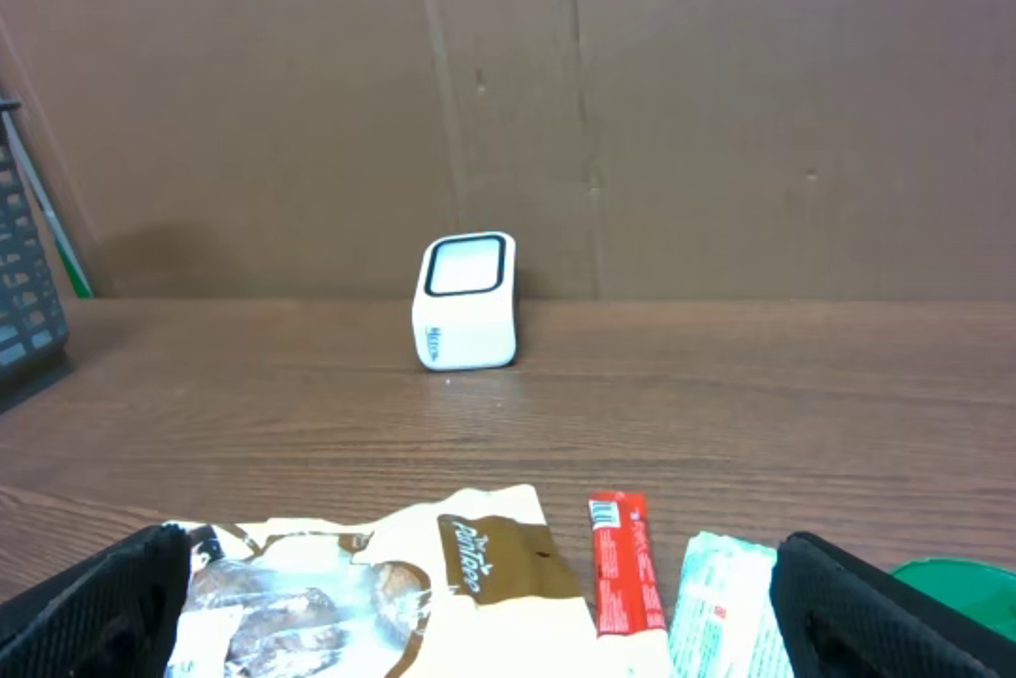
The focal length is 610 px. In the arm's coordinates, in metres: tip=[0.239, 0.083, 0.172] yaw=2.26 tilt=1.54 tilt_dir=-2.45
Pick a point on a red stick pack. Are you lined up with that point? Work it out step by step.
Red stick pack: at (625, 564)
Spot straight below the gripper: below the picture
Gap right in the picture: about 0.043 m
Gap up in the picture: about 0.147 m
Picture right, in the arm's axes = (cos(yaw), sin(yaw)) = (cos(2.26), sin(2.26)) = (-0.636, 0.772)
Picture up, in the arm's axes = (-sin(yaw), cos(yaw)) = (-0.772, -0.636)
Move = gap right * picture right + gap up * picture up = 0.043 * (-0.636, 0.772) + 0.147 * (-0.772, -0.636) = (-0.141, -0.060) m
Goal = tip + move = (0.239, 0.083) + (-0.141, -0.060) = (0.098, 0.023) m
Length of the move = sqrt((-0.141)^2 + (-0.060)^2) = 0.153 m
Lined up (within 0.02 m)? 0.153 >= 0.02, so no
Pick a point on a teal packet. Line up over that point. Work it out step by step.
Teal packet: at (725, 603)
Spot straight below the gripper: below the picture
Gap right in the picture: about 0.080 m
Gap up in the picture: about 0.114 m
Picture right, in the arm's axes = (cos(yaw), sin(yaw)) = (cos(2.26), sin(2.26)) = (-0.636, 0.772)
Picture up, in the arm's axes = (-sin(yaw), cos(yaw)) = (-0.772, -0.636)
Move = gap right * picture right + gap up * picture up = 0.080 * (-0.636, 0.772) + 0.114 * (-0.772, -0.636) = (-0.139, -0.011) m
Goal = tip + move = (0.239, 0.083) + (-0.139, -0.011) = (0.100, 0.072) m
Length of the move = sqrt((-0.139)^2 + (-0.011)^2) = 0.139 m
Already lined up (within 0.02 m)? 0.139 >= 0.02, so no
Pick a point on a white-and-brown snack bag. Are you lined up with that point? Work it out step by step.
White-and-brown snack bag: at (454, 573)
Spot straight below the gripper: below the picture
Gap right in the picture: about -0.039 m
Gap up in the picture: about 0.144 m
Picture right, in the arm's axes = (cos(yaw), sin(yaw)) = (cos(2.26), sin(2.26)) = (-0.636, 0.772)
Picture up, in the arm's axes = (-sin(yaw), cos(yaw)) = (-0.772, -0.636)
Move = gap right * picture right + gap up * picture up = -0.039 * (-0.636, 0.772) + 0.144 * (-0.772, -0.636) = (-0.086, -0.122) m
Goal = tip + move = (0.239, 0.083) + (-0.086, -0.122) = (0.153, -0.039) m
Length of the move = sqrt((-0.086)^2 + (-0.122)^2) = 0.149 m
Lined up (within 0.02 m)? 0.149 >= 0.02, so no
